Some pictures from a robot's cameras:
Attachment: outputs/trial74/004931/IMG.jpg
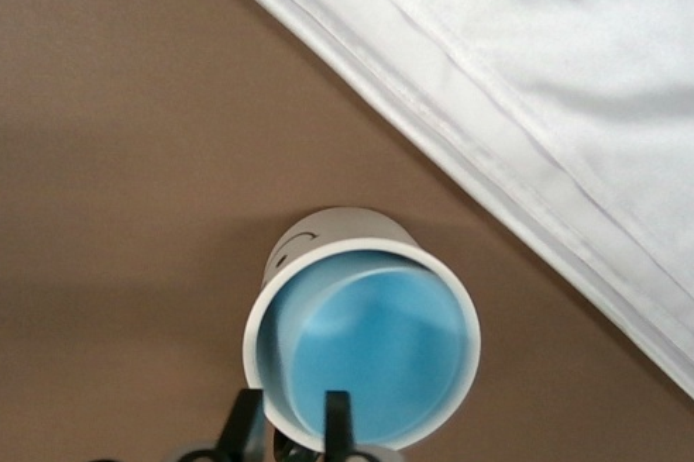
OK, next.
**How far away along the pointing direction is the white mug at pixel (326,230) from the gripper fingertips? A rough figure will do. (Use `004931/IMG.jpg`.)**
8 cm

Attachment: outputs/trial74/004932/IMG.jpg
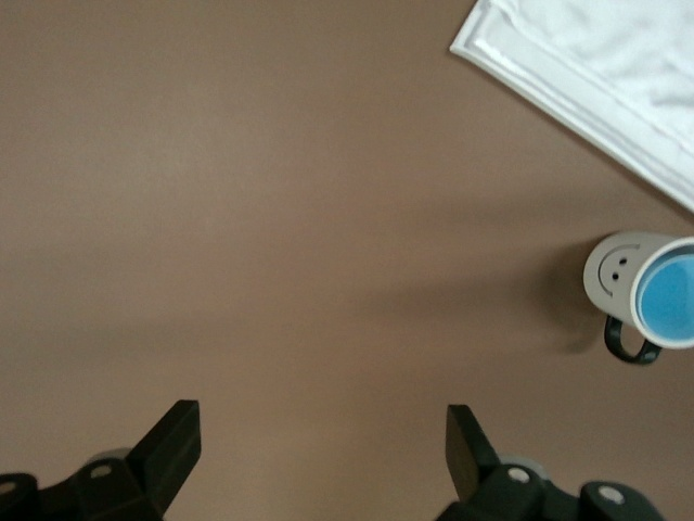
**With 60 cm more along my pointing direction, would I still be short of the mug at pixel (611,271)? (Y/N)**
N

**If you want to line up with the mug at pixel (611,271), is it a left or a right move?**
right

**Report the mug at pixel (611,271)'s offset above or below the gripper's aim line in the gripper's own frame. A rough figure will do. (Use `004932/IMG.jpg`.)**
up by 3 cm

